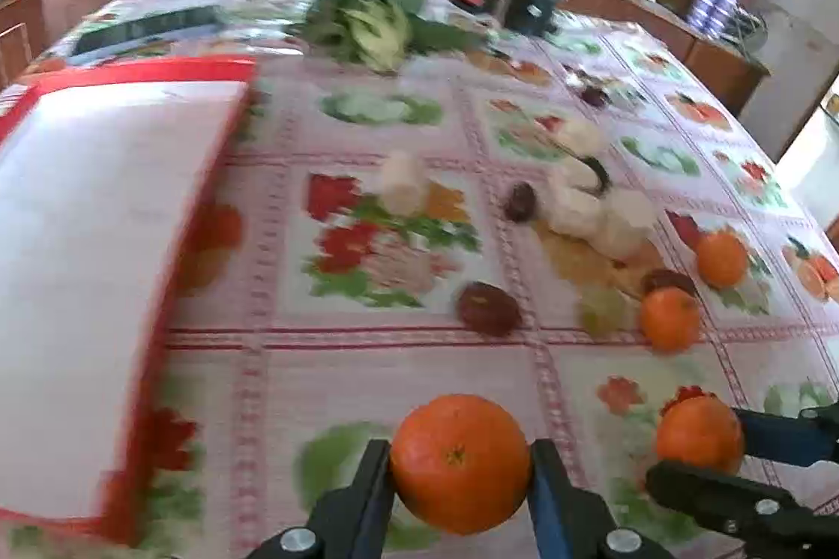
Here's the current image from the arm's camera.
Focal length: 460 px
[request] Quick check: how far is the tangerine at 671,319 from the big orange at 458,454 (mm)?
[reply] 151 millimetres
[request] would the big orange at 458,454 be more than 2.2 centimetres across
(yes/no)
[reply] yes
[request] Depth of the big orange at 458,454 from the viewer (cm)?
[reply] 10.0 centimetres
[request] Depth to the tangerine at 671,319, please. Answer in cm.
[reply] 20.6 centimetres
